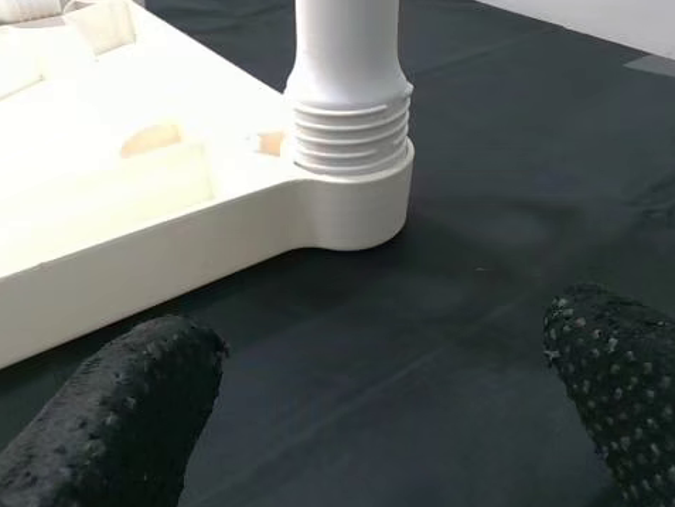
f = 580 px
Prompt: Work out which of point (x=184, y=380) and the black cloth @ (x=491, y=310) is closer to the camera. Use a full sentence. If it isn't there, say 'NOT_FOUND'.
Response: Comparing point (x=184, y=380) and the black cloth @ (x=491, y=310), the smaller distance from the camera belongs to point (x=184, y=380).

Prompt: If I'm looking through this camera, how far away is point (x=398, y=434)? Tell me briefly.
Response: Measured from the camera, point (x=398, y=434) is 7.4 inches away.

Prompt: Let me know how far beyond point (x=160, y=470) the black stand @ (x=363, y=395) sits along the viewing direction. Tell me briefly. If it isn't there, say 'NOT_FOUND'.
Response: NOT_FOUND

